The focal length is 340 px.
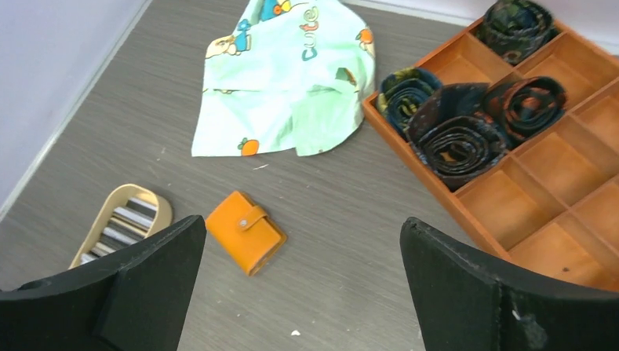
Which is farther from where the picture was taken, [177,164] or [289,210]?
[177,164]

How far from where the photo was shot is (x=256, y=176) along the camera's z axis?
20.41 inches

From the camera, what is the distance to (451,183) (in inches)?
15.70

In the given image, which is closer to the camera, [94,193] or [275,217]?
[275,217]

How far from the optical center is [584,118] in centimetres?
42.1

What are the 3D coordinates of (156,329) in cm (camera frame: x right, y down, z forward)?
(-4.7, 4.7, 10.2)

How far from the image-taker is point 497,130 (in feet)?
1.28

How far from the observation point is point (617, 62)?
1.323ft

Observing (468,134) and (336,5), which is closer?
(468,134)

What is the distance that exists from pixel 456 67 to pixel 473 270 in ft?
1.53

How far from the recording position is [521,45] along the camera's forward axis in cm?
42.3

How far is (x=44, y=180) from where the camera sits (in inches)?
24.49

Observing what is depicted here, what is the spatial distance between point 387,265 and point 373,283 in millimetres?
30

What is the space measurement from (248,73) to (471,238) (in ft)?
1.36

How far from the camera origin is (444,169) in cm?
40.4

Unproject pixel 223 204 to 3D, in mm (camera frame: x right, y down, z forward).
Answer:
(-123, 42, 487)

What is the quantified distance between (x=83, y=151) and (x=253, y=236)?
0.40m

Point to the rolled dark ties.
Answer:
[456, 135]
